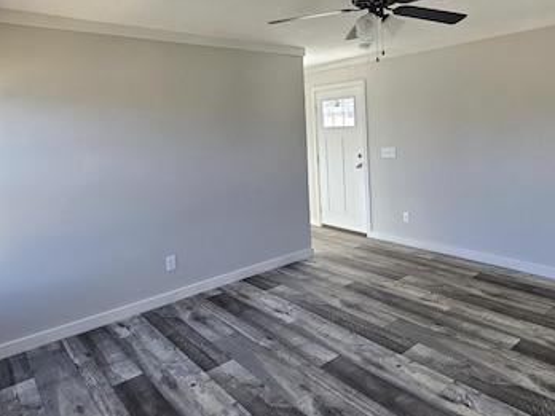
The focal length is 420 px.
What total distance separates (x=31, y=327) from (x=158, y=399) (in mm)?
1322

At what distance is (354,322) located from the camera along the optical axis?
3.31 m

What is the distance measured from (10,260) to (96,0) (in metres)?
1.88

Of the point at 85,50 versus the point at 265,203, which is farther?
the point at 265,203

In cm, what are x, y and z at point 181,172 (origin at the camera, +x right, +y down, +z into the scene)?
(-84, -34, 391)

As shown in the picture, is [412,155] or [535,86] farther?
[412,155]

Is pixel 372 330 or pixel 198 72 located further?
pixel 198 72

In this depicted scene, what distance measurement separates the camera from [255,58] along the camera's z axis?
13.8ft

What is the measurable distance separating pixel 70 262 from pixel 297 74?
2.77 metres

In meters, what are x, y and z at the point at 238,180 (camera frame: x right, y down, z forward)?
(-0.36, -0.30, 4.27)

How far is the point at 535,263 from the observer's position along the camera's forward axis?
3888 millimetres

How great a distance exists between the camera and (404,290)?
3.81 meters

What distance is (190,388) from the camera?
2.74 m

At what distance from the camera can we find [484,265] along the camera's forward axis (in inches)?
168

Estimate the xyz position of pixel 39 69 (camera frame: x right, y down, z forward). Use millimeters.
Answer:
(-1690, -1022, 3161)

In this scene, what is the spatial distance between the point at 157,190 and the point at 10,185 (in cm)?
102

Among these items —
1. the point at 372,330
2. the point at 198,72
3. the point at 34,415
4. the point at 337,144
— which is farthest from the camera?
the point at 337,144

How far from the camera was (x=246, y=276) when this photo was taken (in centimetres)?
446

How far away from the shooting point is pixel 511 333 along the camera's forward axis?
9.62 ft

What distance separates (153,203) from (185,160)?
46 cm

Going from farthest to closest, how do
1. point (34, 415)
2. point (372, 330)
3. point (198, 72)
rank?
point (198, 72)
point (372, 330)
point (34, 415)

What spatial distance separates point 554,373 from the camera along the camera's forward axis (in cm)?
247

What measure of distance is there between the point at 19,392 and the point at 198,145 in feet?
6.94
